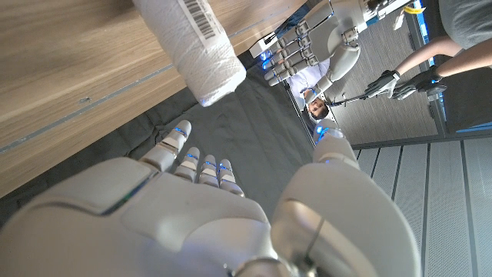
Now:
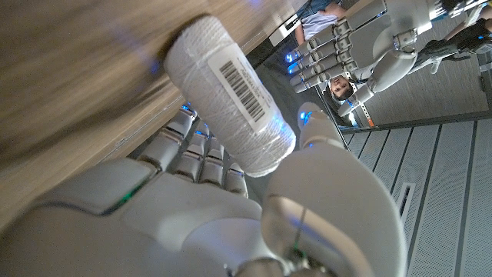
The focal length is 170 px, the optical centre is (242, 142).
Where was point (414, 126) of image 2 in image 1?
[381, 147]
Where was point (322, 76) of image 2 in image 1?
[291, 70]
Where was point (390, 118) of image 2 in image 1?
[360, 139]
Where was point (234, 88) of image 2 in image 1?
[187, 5]
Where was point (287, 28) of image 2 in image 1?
[266, 43]
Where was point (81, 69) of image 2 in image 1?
out of view
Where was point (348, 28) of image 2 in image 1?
[307, 28]
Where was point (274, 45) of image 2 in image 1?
[253, 56]
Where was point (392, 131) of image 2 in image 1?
[362, 151]
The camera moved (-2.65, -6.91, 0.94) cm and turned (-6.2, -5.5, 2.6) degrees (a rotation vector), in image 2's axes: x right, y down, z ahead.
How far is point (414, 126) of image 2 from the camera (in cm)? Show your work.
Match in image 1: (381, 147)
Lens distortion: small
Corrected for the turn = (381, 147) rotated by (6.2, 5.5, -2.6) degrees = (411, 121)
Disparity in y = 121 - 126 = -5 px, too small to triangulate
Depth: about 169.0 cm
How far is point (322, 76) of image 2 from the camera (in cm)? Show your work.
Match in image 1: (291, 70)
Lens distortion: small, but non-square pixels can throw off triangulation
Depth: about 33.1 cm
